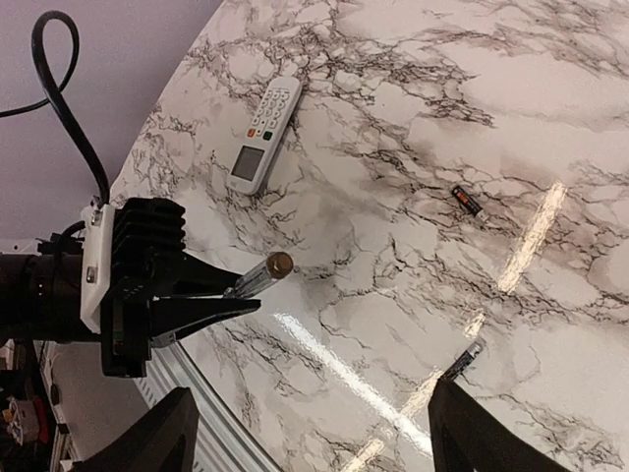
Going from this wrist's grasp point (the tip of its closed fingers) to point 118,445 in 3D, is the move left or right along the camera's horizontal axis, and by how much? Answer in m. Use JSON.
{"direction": "left", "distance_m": 0.045}

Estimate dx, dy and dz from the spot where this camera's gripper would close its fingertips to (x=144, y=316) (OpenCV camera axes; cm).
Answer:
(-9.1, -0.6, 7.4)

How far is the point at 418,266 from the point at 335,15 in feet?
1.08

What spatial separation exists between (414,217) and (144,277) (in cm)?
22.1

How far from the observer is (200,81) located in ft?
1.62

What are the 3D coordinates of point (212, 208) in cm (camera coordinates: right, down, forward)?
(-11.7, -3.1, 41.0)

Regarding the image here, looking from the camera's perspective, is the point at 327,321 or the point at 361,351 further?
the point at 327,321

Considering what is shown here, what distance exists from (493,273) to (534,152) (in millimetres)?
106

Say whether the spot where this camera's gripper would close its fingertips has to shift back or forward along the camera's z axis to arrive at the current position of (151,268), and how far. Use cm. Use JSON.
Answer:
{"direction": "forward", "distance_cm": 2.2}

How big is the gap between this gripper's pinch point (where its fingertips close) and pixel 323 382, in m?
0.21

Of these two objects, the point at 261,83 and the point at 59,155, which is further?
the point at 59,155

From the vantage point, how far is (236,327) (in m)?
0.35

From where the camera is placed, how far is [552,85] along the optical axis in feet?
0.74

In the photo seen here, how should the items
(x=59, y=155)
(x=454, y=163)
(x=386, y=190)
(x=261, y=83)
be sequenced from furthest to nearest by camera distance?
(x=59, y=155) → (x=261, y=83) → (x=386, y=190) → (x=454, y=163)

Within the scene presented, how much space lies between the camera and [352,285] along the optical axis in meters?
0.29

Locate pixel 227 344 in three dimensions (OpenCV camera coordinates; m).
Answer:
(-0.088, 0.123, 0.355)

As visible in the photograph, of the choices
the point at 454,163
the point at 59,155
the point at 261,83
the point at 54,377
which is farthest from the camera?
the point at 54,377

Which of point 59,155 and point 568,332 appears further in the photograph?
point 59,155

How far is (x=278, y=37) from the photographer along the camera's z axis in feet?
1.37

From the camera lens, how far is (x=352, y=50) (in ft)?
1.13

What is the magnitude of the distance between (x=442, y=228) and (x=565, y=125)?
14.4 cm

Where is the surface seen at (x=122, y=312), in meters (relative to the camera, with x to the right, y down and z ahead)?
(-0.100, 0.043, 0.162)

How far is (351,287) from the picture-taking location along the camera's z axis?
0.29m

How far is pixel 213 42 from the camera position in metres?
0.51

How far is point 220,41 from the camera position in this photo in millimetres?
494

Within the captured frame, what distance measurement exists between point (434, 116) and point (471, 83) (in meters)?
0.05

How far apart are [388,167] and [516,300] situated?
0.521ft
